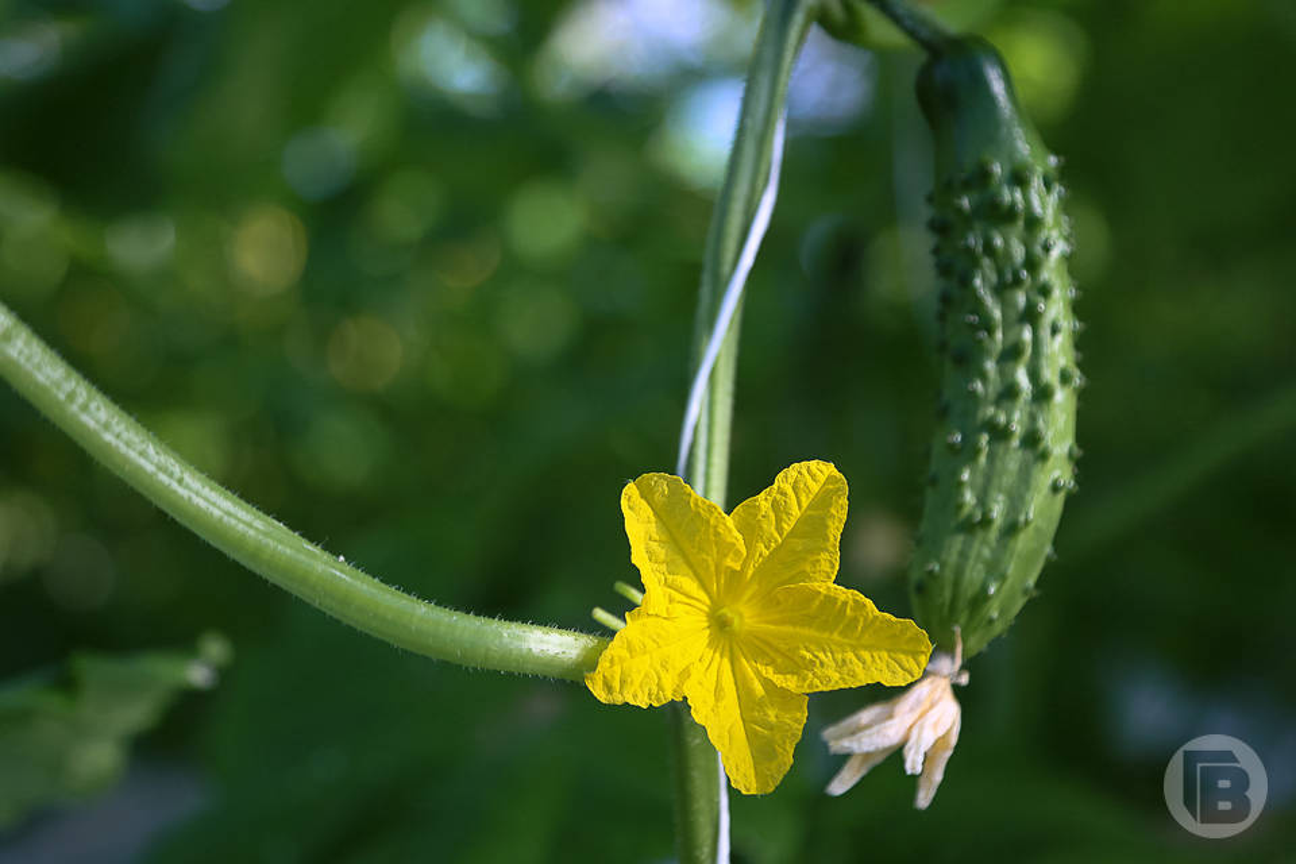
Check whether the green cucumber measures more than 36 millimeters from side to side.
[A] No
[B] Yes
[A] No
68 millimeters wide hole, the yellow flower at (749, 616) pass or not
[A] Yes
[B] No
[A] Yes
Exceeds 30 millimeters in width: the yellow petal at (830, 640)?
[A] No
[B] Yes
[A] No
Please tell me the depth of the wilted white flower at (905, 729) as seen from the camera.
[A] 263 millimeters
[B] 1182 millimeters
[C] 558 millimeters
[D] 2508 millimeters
[A] 263 millimeters
